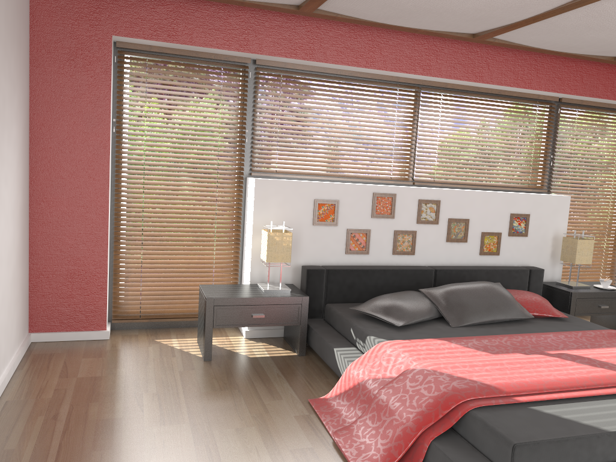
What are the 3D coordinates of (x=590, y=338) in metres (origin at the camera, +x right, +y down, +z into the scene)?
(1.77, 0.68, 3.35)

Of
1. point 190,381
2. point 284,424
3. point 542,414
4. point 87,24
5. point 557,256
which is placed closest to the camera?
point 542,414

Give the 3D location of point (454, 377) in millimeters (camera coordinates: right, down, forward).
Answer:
(689, 689, 2509)

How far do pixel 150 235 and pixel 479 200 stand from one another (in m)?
2.69

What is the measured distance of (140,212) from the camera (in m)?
3.94

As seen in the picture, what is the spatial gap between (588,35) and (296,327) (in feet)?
9.38

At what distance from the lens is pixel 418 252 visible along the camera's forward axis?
14.4ft

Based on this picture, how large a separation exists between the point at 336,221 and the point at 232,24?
5.33 feet

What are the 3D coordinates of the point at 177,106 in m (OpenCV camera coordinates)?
(-0.98, -0.93, 3.99)

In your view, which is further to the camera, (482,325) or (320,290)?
(320,290)

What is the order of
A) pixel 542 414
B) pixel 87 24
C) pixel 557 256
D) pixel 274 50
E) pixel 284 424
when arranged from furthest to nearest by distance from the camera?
pixel 557 256 > pixel 274 50 > pixel 87 24 > pixel 284 424 > pixel 542 414

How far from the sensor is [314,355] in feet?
12.3

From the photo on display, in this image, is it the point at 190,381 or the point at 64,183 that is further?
the point at 64,183

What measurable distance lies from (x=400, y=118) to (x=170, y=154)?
6.41 ft

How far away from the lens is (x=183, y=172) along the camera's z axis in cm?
407

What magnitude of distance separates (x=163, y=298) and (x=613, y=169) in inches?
175

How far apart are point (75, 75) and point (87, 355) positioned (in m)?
1.85

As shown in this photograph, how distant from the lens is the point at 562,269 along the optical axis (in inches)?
192

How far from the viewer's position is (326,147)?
14.2 feet

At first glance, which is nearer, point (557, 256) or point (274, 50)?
point (274, 50)

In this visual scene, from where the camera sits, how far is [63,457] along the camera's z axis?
7.49 feet

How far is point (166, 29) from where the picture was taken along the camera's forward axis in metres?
3.68

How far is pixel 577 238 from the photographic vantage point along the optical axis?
15.5ft
